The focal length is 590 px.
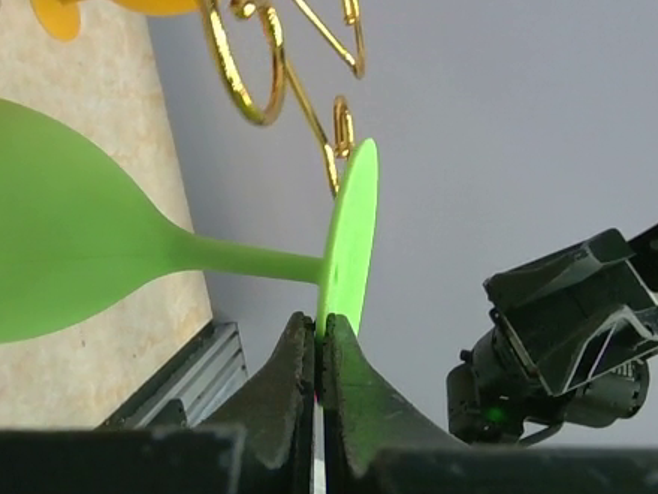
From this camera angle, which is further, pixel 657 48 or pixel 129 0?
pixel 657 48

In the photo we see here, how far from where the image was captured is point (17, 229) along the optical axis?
147mm

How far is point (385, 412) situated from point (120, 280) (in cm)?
10.1

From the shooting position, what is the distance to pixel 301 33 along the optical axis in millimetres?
781

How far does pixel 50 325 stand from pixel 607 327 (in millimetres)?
301

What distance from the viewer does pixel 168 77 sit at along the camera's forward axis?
0.812 metres

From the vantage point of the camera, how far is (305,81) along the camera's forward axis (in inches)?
31.33

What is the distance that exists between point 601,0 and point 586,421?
19.81 inches

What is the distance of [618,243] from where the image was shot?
0.377m

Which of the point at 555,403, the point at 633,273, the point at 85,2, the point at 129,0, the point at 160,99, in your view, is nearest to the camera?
the point at 633,273

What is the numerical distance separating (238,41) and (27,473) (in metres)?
0.827

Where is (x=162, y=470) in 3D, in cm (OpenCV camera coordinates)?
(-0.9, 1.3, 3.3)

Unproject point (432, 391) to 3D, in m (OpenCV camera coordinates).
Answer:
(0.155, 0.216, 0.874)

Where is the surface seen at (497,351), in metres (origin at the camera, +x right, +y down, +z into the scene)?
(0.128, 0.080, 0.448)

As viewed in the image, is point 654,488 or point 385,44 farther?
point 385,44

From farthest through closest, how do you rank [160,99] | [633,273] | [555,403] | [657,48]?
1. [160,99]
2. [657,48]
3. [555,403]
4. [633,273]

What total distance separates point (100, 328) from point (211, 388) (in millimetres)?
256

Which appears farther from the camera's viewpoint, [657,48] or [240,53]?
[240,53]

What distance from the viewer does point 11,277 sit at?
0.485ft

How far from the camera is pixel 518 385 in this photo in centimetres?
44.8

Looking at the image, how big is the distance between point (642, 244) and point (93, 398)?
0.507 m

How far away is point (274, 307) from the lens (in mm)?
901

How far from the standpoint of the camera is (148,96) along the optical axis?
74.2cm
